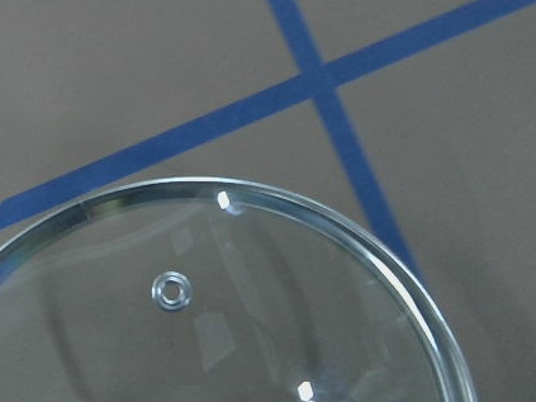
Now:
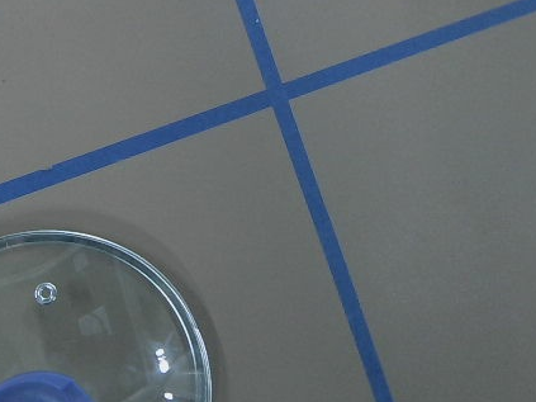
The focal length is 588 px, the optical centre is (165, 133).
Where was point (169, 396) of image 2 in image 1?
out of view
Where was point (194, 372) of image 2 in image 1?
out of view
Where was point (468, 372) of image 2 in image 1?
out of view
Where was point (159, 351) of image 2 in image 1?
out of view
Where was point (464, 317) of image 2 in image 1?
out of view
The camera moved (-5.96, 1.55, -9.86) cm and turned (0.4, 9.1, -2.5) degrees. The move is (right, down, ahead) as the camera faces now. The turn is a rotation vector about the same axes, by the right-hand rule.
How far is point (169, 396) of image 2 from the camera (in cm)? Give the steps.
In image 1: out of view, so can't triangulate
Depth by eye ~ 32.4 cm
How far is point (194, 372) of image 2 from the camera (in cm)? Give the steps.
In image 1: out of view, so can't triangulate
Depth by eye ~ 32.6 cm
